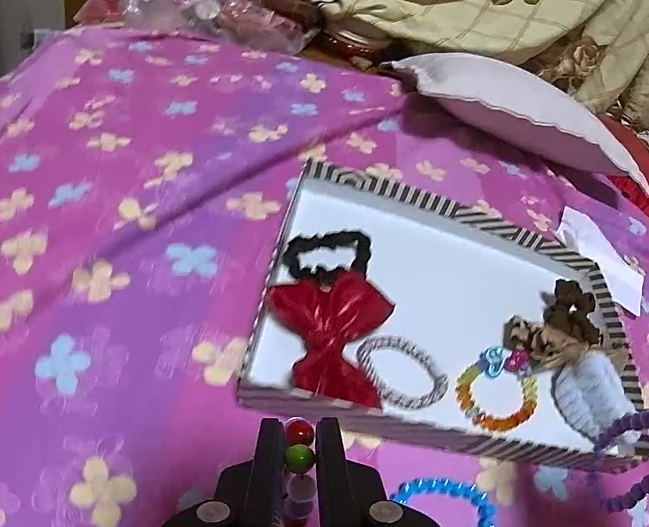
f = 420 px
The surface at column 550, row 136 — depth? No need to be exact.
About 21 inches.
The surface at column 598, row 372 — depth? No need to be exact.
About 11 inches.
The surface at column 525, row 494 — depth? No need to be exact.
About 9 inches.
